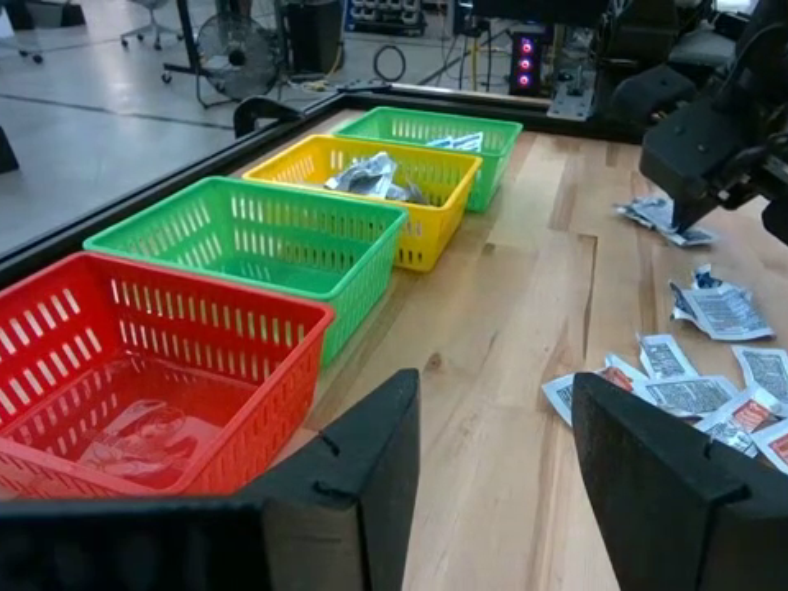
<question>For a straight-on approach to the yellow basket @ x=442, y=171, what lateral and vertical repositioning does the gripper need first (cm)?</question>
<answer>2.1 cm left, then 0.2 cm up.</answer>
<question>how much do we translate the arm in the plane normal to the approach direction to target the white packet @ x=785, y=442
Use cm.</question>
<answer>16.3 cm right, then 10.8 cm down.</answer>
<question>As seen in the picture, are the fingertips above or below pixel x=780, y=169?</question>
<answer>Below.</answer>
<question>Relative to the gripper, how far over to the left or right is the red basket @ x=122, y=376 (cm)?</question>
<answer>19.8 cm left.</answer>
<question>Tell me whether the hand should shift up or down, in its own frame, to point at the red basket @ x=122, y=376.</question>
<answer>Down.</answer>
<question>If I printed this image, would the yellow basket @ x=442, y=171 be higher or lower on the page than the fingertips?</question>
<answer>Higher.</answer>
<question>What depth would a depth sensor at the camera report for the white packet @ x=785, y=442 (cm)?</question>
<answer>27.5 cm.</answer>
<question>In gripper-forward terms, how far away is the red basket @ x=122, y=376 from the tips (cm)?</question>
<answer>16.9 cm.</answer>
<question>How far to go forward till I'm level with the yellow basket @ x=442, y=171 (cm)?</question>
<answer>39.6 cm.</answer>
